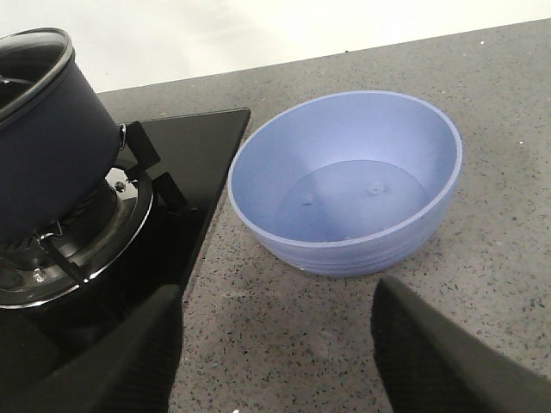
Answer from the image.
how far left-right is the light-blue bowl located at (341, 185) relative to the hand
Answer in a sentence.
With respect to the gripper tips, the lateral displacement of the light-blue bowl located at (341, 185) is 0.05 metres right.
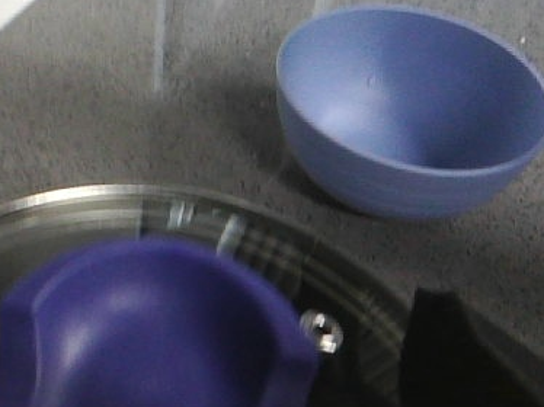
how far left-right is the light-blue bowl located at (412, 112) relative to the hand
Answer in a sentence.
With respect to the gripper tips, the lateral displacement of the light-blue bowl located at (412, 112) is 0.16 metres right.
